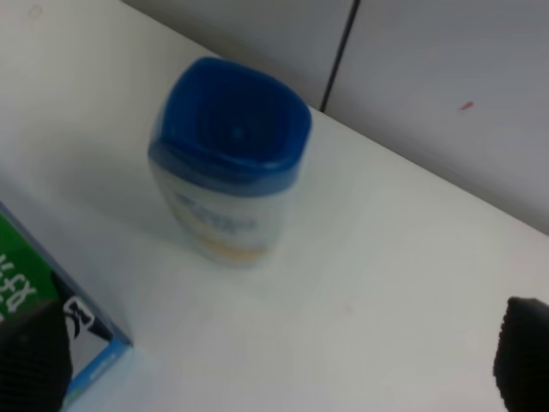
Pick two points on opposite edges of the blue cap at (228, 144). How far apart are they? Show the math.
Actual size ~ 3.7 cm
Edges: (213, 190), (253, 70)
Apparent size = sqrt((253 - 213)**2 + (190 - 70)**2) = 126 px
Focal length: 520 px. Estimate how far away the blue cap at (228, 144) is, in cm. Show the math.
Distance from the camera = focal length * actual size / apparent size = 520 * 3.7 / 126 = 15.3 cm
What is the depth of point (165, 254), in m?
0.293
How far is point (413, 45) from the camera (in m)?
0.249
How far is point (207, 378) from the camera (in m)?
0.275
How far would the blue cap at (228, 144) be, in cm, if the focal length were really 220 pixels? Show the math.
Distance from the camera = focal length * actual size / apparent size = 220 * 3.7 / 126 = 6.5 cm
